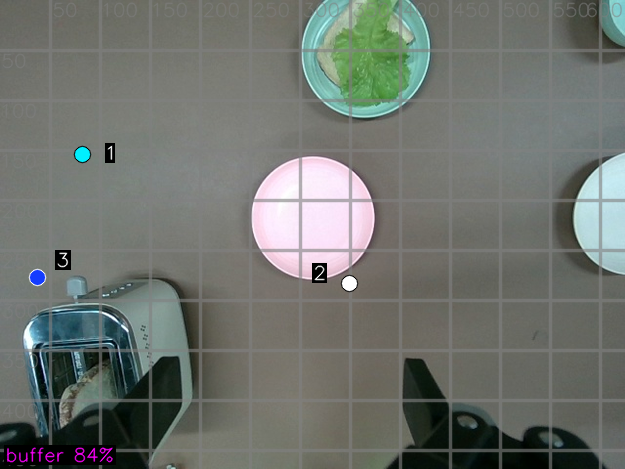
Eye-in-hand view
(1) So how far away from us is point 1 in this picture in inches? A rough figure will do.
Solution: 25 inches
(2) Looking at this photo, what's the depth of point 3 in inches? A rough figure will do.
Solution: 26 inches
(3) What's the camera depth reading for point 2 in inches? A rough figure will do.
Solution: 25 inches
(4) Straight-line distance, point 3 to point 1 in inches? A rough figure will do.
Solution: 9 inches
